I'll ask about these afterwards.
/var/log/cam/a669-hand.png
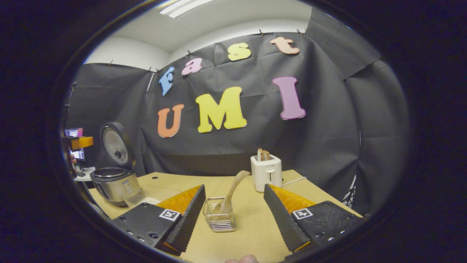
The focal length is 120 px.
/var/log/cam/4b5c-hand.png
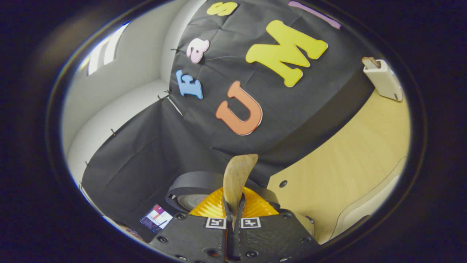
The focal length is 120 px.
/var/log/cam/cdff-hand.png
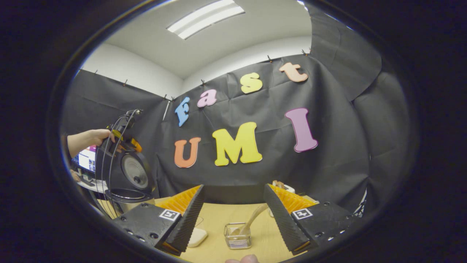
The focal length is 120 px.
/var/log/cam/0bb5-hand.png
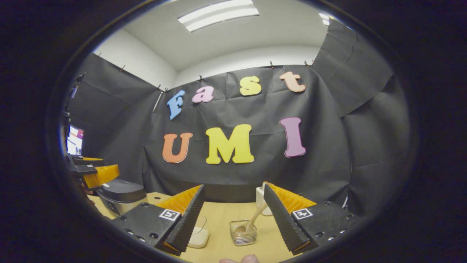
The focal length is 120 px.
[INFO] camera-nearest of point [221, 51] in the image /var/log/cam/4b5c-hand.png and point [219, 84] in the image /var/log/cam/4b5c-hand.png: Point [221, 51] in the image /var/log/cam/4b5c-hand.png
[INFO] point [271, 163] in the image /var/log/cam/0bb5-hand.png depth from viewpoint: 0.729 meters
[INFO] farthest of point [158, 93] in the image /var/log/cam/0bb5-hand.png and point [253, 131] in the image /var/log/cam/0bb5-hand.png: Point [158, 93] in the image /var/log/cam/0bb5-hand.png
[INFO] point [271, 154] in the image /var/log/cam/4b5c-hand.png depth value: 0.805 meters
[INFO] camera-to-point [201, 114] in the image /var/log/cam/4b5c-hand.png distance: 0.978 meters
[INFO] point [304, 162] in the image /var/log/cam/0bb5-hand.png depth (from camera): 0.683 meters
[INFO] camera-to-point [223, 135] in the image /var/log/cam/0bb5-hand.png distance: 0.893 meters
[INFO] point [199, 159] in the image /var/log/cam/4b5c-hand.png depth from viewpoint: 1.019 meters
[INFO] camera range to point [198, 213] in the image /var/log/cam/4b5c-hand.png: 0.081 meters
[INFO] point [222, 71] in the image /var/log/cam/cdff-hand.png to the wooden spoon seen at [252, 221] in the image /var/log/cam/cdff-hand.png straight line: 2.449 meters
